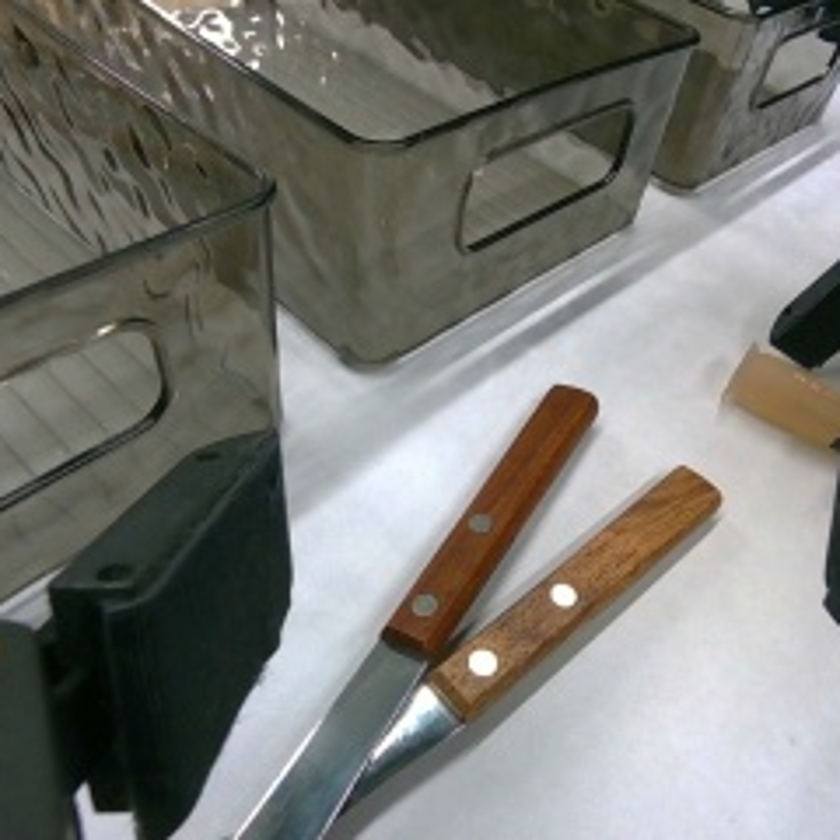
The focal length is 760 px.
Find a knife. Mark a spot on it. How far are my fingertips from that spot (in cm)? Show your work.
Where the fingertips would meet: pixel (564, 471), depth ~ 11.4 cm
Knife: pixel (344, 733), depth ~ 15.4 cm
Forward = object depth - fingertip depth = 15.4 - 11.4 = 4.0 cm
Right of the fingertips ~ -4.1 cm
Down from the fingertips ~ 5.6 cm
Distance = sqrt(forward**2 + right**2 + down**2) = sqrt(4.0**2 + (-4.1)**2 + 5.6**2) = 8.0 cm
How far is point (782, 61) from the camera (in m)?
0.33
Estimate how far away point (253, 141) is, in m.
0.21
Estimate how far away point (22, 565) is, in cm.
16.4
